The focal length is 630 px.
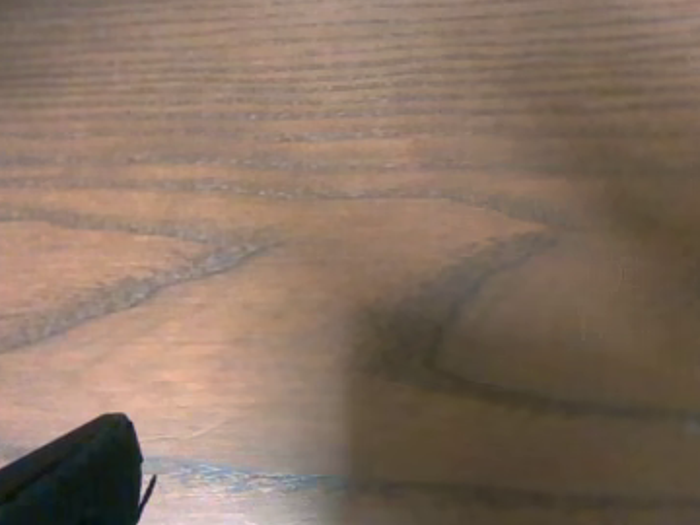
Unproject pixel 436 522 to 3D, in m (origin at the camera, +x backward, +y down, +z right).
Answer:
(-0.157, 0.064, 0.022)

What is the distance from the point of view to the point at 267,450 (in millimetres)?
170

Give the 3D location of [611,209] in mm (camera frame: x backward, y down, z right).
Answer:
(-173, -15, 75)

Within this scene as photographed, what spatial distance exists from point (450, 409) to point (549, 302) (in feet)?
0.13

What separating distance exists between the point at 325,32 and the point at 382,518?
14.9cm

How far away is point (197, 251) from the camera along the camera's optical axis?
0.628ft

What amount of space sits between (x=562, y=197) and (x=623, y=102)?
3.8 centimetres

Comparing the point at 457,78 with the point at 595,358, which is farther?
the point at 457,78

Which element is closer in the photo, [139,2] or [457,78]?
[457,78]

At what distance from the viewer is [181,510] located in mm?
170

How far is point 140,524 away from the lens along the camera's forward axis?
0.17m

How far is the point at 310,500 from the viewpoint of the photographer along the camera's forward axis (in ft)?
0.54

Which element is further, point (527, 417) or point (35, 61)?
point (35, 61)

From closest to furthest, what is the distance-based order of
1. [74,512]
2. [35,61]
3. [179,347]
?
[74,512], [179,347], [35,61]

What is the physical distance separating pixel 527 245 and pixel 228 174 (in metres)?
0.09

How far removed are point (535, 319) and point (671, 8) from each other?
11.4 centimetres

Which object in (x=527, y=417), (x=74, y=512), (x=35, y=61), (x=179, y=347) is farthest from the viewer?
(x=35, y=61)

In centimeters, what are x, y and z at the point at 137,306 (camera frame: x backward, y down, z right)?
(-19.0, 1.2, -5.9)

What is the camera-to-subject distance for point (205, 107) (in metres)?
0.21

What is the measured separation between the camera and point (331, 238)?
0.18 m

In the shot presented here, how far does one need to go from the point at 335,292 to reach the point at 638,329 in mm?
84

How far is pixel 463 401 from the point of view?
6.48 inches

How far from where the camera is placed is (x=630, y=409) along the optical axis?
156 mm
